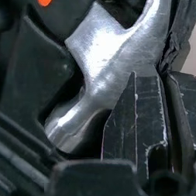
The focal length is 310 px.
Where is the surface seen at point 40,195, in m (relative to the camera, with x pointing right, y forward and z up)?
(-0.027, 0.158, -0.047)

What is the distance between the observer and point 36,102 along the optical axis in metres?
0.156

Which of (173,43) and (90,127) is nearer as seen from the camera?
(173,43)

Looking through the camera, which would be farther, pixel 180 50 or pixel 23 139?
pixel 23 139

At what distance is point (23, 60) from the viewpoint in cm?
15.1

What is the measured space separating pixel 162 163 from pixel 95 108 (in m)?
0.067

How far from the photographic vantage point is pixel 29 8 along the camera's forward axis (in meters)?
0.136

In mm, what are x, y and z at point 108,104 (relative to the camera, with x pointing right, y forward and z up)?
(4, 129, -2)

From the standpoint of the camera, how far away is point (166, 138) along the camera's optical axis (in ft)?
0.222

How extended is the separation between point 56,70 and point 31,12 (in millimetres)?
28

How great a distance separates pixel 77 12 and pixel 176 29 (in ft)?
0.131

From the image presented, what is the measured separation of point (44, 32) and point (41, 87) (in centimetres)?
2.8

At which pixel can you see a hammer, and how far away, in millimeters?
(129, 40), 111 millimeters

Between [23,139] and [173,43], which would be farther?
[23,139]

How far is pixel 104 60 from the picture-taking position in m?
0.120

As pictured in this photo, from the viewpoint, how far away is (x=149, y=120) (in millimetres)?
73

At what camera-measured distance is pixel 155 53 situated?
0.110 metres

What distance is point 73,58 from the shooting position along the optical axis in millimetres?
132
